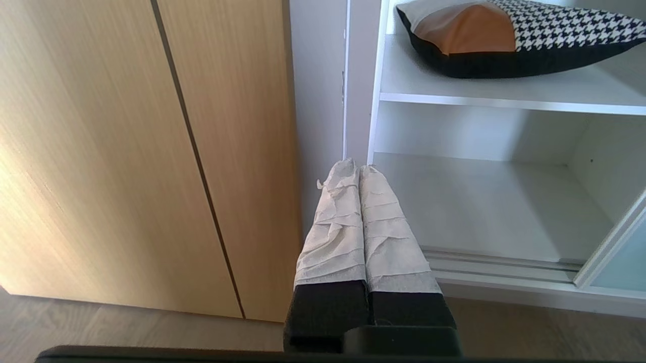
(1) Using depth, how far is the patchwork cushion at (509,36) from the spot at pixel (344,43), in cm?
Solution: ~40.0 centimetres
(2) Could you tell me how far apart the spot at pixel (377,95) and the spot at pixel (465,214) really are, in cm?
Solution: ~59.4 centimetres
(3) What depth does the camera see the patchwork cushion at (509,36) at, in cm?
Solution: ~69.2 centimetres
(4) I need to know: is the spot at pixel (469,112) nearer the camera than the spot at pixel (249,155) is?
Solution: No
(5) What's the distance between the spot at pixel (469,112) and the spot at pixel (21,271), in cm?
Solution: ~144.7 centimetres
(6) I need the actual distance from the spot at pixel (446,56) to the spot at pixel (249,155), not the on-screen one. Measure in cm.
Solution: ~48.7 centimetres
